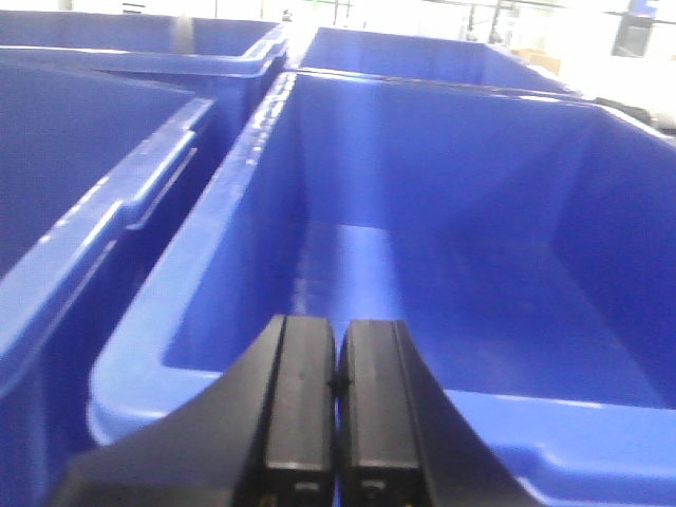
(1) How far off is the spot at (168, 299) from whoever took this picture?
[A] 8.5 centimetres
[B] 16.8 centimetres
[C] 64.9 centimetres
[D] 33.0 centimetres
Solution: [B] 16.8 centimetres
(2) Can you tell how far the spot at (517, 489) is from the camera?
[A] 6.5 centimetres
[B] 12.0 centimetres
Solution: [A] 6.5 centimetres
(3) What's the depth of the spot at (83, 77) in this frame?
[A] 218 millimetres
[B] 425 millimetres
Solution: [B] 425 millimetres
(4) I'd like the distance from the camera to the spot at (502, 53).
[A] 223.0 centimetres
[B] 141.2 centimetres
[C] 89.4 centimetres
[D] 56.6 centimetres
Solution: [C] 89.4 centimetres
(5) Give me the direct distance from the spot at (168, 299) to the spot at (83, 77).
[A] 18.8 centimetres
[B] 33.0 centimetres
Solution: [B] 33.0 centimetres
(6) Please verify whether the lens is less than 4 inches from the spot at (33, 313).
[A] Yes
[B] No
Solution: [B] No
